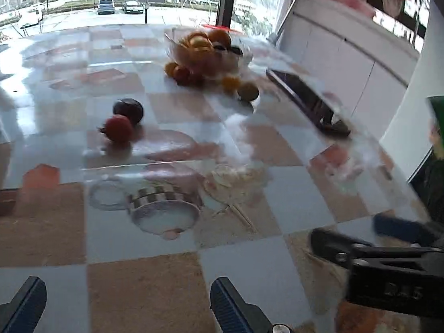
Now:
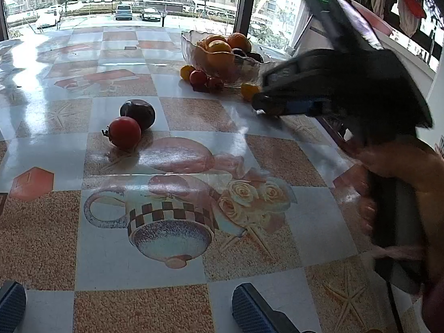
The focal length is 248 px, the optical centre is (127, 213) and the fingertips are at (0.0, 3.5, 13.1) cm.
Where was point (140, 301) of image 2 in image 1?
[143, 268]
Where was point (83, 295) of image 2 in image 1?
[94, 267]
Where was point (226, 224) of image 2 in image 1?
[210, 202]
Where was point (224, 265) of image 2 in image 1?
[211, 235]
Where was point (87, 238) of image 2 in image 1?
[93, 220]
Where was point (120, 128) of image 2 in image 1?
[114, 126]
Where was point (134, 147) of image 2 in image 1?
[127, 141]
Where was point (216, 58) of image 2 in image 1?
[197, 54]
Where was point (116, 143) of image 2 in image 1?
[111, 138]
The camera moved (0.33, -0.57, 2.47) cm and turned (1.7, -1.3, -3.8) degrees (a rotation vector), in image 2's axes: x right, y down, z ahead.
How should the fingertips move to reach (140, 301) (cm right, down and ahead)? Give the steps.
In image 1: (143, 268)
Lens distortion: too large to triangulate
Estimated depth ~ 11.1 cm
Right of the camera ~ 0.6 cm
Down from the camera ~ 4.1 cm
Offset = (right, down, depth) - fingertips = (0.6, 4.1, 11.1) - (0.0, 3.5, 13.1) = (0.6, 0.6, -2.0) cm
Would the fingertips close on that exact spot? yes
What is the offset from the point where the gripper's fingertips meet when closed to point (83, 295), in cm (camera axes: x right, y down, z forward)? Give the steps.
In image 1: (94, 267)
Lens distortion: too large to triangulate
Estimated depth ~ 11.2 cm
Right of the camera ~ -2.1 cm
Down from the camera ~ 3.9 cm
Offset = (right, down, depth) - fingertips = (-2.1, 3.9, 11.2) - (0.0, 3.5, 13.1) = (-2.1, 0.4, -1.9) cm
Would the fingertips close on that exact spot? maybe
